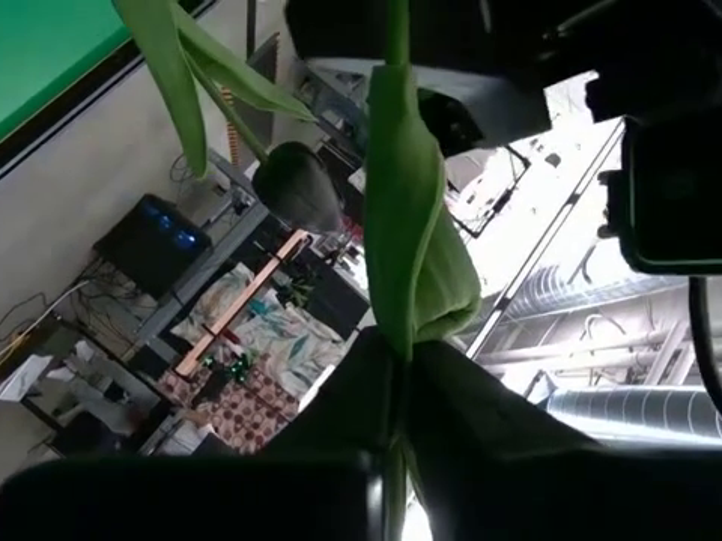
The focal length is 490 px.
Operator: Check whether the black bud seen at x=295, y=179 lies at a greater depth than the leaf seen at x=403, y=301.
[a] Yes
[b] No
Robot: a
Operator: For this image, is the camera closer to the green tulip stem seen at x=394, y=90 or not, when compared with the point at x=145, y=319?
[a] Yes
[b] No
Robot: a
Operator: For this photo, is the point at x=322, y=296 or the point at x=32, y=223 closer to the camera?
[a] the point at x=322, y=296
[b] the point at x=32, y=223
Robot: b
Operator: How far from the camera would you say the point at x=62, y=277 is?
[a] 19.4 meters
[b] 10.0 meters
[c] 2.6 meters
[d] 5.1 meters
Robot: c
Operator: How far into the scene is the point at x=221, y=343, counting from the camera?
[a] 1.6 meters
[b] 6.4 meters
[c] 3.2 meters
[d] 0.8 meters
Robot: c
